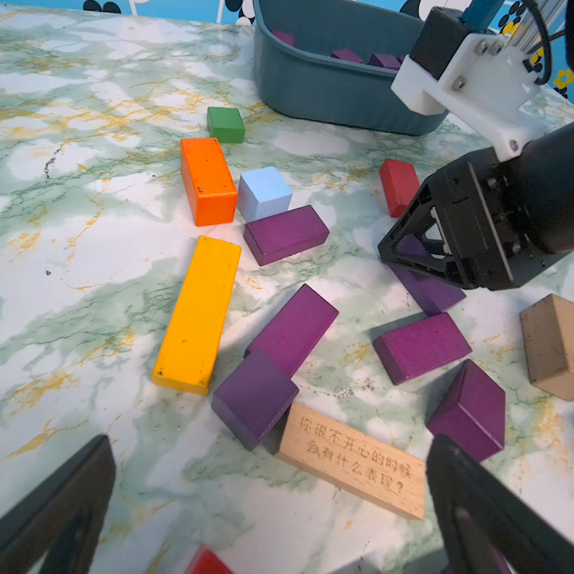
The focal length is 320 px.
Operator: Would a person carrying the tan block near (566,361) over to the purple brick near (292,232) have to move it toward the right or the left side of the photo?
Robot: Left.
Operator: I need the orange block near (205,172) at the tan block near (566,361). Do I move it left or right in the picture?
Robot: Right.
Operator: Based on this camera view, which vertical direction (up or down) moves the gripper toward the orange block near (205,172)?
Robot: Up.
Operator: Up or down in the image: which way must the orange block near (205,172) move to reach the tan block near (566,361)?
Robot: Down.
